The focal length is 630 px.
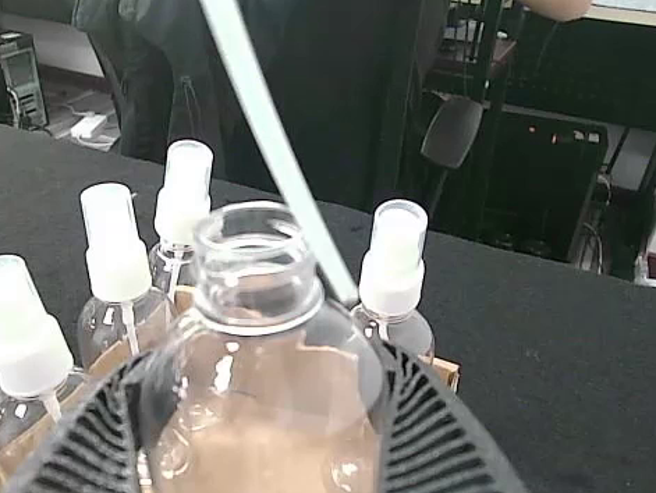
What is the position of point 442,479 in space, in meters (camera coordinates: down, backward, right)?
(0.033, -0.090, 0.016)

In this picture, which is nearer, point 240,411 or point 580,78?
point 240,411

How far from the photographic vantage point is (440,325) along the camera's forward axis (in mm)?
371

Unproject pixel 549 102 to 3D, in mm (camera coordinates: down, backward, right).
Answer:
(-316, -1415, 484)

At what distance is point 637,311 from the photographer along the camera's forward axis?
1.278 ft

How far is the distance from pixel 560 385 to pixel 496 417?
0.145 ft

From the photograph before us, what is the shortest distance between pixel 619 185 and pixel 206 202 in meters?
1.466

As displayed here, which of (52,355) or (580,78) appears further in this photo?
(580,78)

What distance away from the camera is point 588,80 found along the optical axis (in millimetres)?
1363

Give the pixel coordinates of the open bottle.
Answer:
(258, 270)

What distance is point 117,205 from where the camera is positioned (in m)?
0.221

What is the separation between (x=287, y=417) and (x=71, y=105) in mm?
2231

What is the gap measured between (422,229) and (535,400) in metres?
0.164

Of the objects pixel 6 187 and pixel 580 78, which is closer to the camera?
pixel 6 187

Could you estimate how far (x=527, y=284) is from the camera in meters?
0.405

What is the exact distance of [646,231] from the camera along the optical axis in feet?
4.897

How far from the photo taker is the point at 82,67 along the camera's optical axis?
2128mm

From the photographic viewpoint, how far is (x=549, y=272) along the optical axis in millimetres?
417

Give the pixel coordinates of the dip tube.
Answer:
(258, 103)
